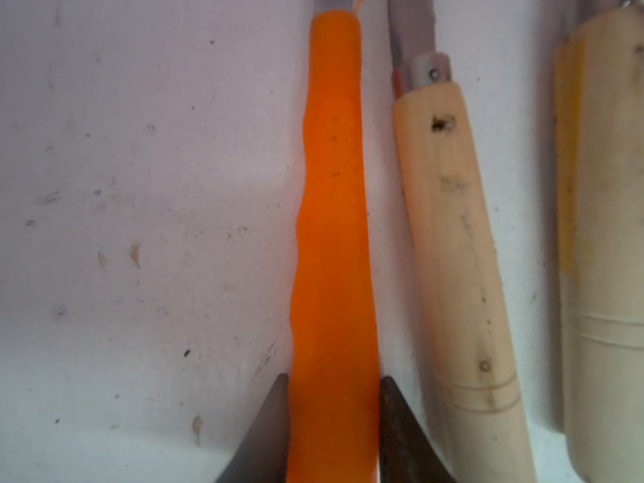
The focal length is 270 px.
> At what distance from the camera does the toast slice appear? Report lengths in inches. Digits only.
no toast slice visible
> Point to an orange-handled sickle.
(332,209)
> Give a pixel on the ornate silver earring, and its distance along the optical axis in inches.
no ornate silver earring in this image
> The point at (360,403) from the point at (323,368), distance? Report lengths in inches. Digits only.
0.6
